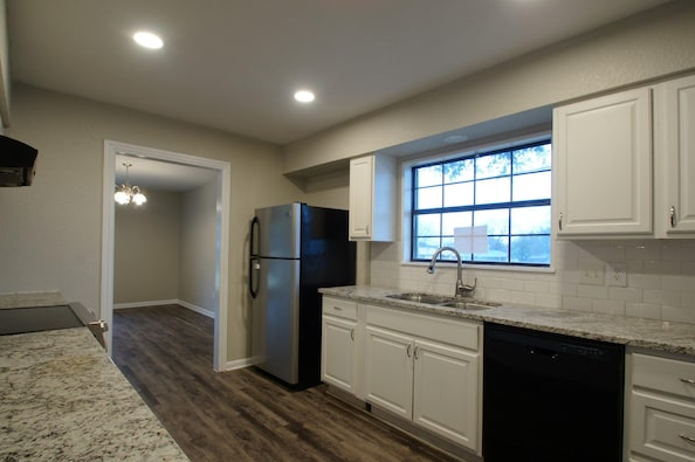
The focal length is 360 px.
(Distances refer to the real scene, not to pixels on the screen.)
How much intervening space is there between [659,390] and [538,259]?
1081 millimetres

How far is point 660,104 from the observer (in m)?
1.74

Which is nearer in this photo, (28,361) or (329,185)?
(28,361)

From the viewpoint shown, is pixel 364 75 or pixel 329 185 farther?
pixel 329 185

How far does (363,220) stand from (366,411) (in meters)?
1.55

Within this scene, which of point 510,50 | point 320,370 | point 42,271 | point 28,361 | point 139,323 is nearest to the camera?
point 28,361

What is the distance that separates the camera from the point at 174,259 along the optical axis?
766cm

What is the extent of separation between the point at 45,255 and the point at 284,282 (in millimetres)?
1829

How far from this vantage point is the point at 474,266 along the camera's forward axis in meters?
2.78

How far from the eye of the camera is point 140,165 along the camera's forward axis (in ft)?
16.9

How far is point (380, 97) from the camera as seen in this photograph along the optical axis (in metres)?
2.84

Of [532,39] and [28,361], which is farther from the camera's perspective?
[532,39]

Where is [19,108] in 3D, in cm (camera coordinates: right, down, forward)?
(-239, -89, 261)

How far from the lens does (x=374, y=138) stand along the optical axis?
3.12 meters

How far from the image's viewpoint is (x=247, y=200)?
3.91m

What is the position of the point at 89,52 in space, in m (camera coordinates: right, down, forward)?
(-1.59, -1.10, 2.21)

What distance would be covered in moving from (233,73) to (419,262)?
82.7 inches

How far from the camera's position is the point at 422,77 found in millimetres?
2481

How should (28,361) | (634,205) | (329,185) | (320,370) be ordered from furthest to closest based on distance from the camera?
(329,185)
(320,370)
(634,205)
(28,361)

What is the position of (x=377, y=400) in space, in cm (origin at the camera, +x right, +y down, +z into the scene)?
(22, 124, 266)

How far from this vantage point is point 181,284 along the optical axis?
7555 millimetres

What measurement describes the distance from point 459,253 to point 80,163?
122 inches

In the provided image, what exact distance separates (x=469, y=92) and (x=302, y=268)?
1.97 metres
